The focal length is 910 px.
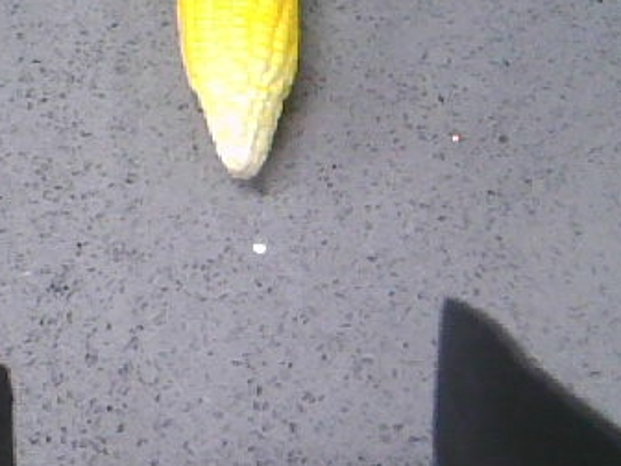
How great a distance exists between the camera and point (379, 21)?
1.202ft

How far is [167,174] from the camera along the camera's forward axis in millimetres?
319

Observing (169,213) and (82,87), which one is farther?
(82,87)

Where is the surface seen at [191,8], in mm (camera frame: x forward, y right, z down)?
(311, -41, -78)

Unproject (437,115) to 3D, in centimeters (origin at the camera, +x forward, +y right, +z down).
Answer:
(34.7, 4.7, -4.4)

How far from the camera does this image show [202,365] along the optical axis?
28.7cm

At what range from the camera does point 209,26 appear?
0.30 metres

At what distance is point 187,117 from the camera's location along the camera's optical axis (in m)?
0.33

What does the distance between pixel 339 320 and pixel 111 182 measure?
0.301ft

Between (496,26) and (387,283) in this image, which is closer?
(387,283)

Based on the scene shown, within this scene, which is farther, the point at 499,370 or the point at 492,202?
the point at 492,202

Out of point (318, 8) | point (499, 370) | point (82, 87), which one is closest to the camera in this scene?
point (499, 370)

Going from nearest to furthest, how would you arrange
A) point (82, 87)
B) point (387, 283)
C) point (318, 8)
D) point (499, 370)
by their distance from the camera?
point (499, 370)
point (387, 283)
point (82, 87)
point (318, 8)

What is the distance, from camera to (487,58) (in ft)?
1.20

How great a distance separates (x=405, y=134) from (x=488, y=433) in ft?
0.80

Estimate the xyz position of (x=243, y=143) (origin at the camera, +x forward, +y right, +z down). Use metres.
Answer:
(0.297, -0.022, -0.029)

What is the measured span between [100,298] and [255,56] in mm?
95

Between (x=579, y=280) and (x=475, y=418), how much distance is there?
8.87 inches

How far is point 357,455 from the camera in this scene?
28.1 cm

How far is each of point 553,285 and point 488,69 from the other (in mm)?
92

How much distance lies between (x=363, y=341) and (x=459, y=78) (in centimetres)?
11.8

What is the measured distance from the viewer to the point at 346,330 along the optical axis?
0.30 metres

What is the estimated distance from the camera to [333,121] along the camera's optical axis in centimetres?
33.9
